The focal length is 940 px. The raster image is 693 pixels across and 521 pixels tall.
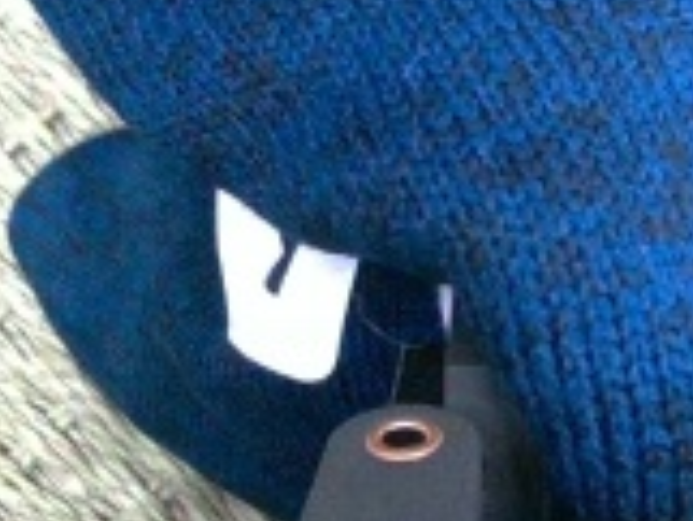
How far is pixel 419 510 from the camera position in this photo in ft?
0.210

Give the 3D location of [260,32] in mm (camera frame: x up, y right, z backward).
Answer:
(22, -8, -93)

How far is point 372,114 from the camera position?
3.44 inches

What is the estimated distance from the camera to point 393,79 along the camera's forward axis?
0.285ft

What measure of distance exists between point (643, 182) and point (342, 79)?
0.098 feet

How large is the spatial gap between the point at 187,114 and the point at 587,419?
5.0 centimetres

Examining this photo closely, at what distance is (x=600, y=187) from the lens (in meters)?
0.079

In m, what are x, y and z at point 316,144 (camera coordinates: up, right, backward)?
(0.011, -0.002, -0.090)

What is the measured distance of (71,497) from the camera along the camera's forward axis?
0.206 m

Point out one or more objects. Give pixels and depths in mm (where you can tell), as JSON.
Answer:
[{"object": "small white tag", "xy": [286, 290]}, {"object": "dark blue knitted garment", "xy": [518, 79], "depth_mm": 83}]

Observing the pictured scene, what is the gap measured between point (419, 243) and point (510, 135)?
0.042 ft

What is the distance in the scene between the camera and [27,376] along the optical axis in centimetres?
20.9

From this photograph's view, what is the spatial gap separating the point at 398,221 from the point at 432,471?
26mm

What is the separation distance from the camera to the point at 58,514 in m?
0.205

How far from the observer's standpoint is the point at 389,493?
0.217 feet
